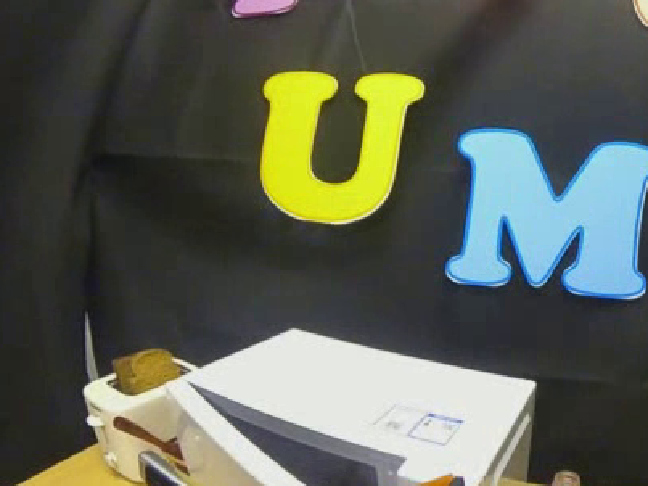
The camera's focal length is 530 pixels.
Q: Give me the depth of the microwave at column 397, row 409. I need it in centimeters. Roughly is fine. Leave out the unit.
A: 58
Q: Estimate how far the surface at column 267, row 137 lies from the microwave at column 397, row 409 in the physical scene. I need it in centimeters. Roughly is fine. Leave out the unit.
A: 66
Q: What distance separates the surface at column 241, row 111 from the camera, in centimeters? Roughly is fine. Leave out the unit.
A: 104
Q: Estimate how far from the lens the surface at column 523, row 61 is. I need it in centimeters. Roughly is fine. Leave out the unit.
A: 81
Q: Find the depth of the surface at column 647, row 370. I need it in centimeters. Roughly is fine. Leave out the unit.
A: 71
Q: I need to know if the surface at column 198, row 110 is closer than 46 centimeters to the camera.
A: No
Q: Would the surface at column 267, row 137 be more than 210 centimeters from the camera in this shot?
A: No
